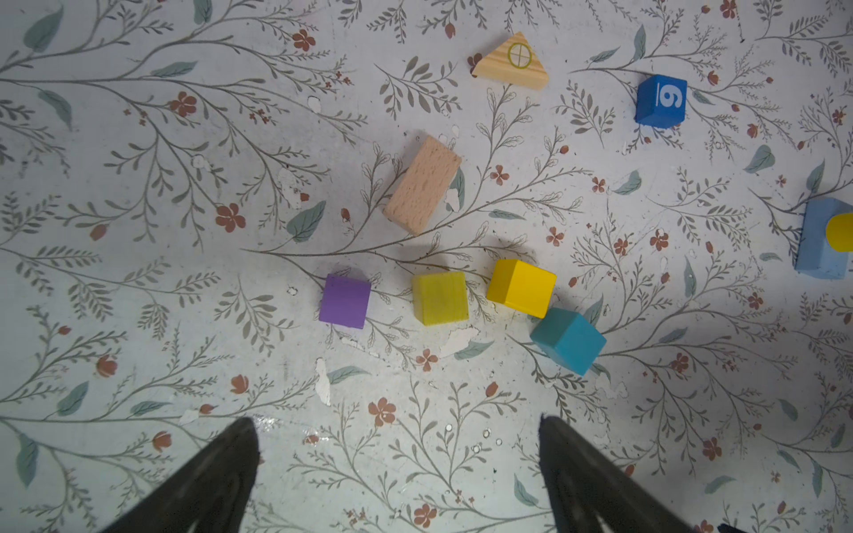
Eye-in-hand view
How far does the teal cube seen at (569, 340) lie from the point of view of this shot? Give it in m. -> About 0.203 meters.
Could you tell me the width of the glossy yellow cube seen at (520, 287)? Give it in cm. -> About 4.0 centimeters.
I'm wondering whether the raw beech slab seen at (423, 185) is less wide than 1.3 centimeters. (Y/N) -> N.
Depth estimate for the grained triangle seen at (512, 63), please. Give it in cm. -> About 21.7 centimeters.
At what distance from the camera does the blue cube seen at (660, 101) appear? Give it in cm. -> About 23.2 centimeters.
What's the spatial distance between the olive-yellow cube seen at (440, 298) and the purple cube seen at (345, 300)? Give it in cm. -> About 6.2 centimeters.
